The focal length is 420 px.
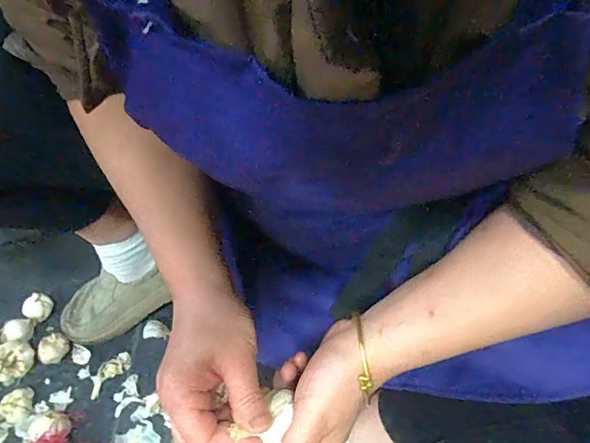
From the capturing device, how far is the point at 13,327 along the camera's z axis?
2.113 feet

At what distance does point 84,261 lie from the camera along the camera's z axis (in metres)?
0.819

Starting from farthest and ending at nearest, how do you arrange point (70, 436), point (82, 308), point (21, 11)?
point (82, 308)
point (70, 436)
point (21, 11)

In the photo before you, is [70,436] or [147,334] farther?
[147,334]

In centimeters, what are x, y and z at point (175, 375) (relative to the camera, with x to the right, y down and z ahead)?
(-8.0, 10.3, 28.3)

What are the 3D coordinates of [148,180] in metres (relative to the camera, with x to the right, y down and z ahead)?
(-0.110, -0.031, 0.316)

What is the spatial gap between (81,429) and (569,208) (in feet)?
2.072

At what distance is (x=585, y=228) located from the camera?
242 millimetres

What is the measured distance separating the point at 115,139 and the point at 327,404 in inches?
9.29

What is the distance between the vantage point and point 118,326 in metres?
0.658

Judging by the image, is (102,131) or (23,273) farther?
(23,273)

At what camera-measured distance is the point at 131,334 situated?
0.665m

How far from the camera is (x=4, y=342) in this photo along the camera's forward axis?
2.097 feet

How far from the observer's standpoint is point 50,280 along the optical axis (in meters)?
0.773

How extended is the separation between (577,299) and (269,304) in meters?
0.309

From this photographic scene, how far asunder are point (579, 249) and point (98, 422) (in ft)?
2.055

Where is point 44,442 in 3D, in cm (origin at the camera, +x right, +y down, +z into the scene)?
(-31.5, 27.8, 53.0)

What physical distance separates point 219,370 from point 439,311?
0.503 ft

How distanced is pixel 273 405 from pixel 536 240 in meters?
0.206

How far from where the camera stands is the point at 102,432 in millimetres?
591

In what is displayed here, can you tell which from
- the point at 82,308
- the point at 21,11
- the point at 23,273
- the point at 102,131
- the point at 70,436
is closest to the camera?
the point at 21,11

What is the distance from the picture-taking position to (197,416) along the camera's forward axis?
0.910 ft

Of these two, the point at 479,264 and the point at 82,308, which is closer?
the point at 479,264
